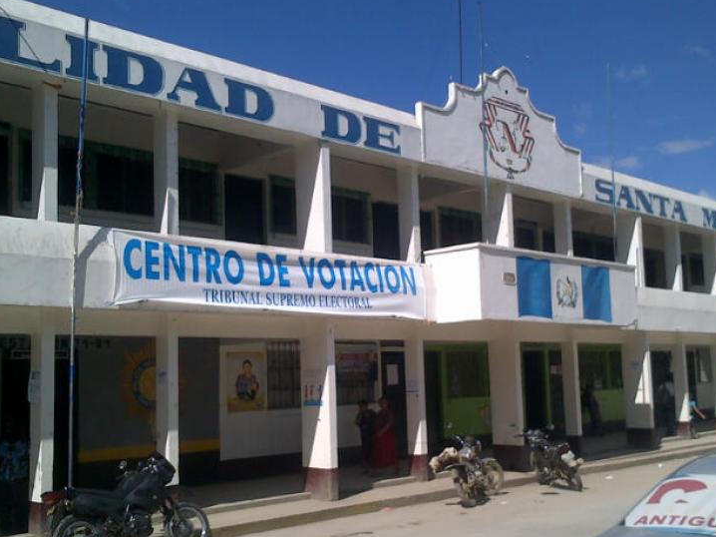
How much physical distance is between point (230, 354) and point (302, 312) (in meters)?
3.58

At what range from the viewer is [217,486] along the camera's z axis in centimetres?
1599

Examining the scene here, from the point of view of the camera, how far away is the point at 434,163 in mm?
17069

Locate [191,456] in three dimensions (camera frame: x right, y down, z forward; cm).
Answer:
(-320, 363, 1627)

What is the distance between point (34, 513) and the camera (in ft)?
37.7

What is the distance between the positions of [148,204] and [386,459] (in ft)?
23.0

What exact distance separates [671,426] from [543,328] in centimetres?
820

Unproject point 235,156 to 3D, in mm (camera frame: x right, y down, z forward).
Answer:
(-2404, -2213, 16648)

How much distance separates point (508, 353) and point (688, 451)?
23.9 feet

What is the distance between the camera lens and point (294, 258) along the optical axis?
14.2 meters

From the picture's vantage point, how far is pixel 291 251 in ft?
46.9

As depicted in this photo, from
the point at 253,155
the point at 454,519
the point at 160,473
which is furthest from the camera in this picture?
the point at 253,155

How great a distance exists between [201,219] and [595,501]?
30.2ft

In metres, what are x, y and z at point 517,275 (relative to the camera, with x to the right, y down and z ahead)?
(3.17, 0.15, 16.50)

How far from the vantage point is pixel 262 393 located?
1756cm

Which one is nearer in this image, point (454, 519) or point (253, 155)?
point (454, 519)

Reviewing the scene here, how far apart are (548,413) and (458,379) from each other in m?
3.40

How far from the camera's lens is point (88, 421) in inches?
591

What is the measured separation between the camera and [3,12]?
37.2 feet

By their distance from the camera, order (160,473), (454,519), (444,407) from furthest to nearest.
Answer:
(444,407), (454,519), (160,473)

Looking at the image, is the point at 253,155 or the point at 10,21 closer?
the point at 10,21

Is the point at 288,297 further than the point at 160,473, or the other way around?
the point at 288,297

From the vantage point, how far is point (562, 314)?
57.8 ft
